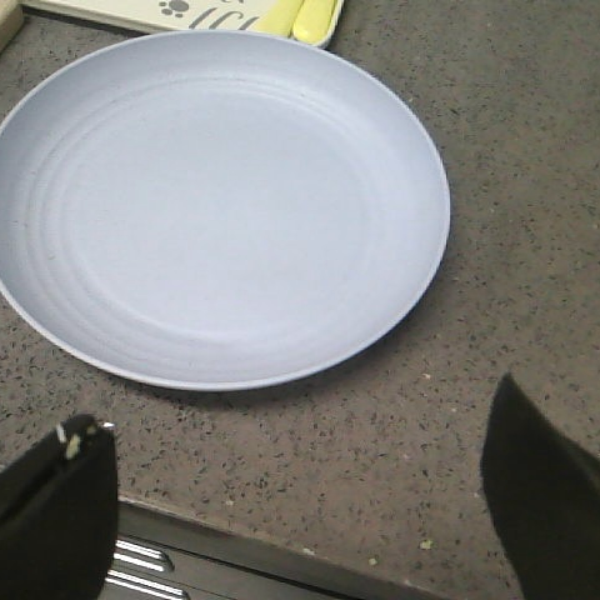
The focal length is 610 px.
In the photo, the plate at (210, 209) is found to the left of the gripper.
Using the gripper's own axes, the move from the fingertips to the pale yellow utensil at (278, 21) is 0.9 cm to the left, 9.1 cm up and 34.7 cm forward.
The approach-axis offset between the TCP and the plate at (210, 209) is 22.1 cm.
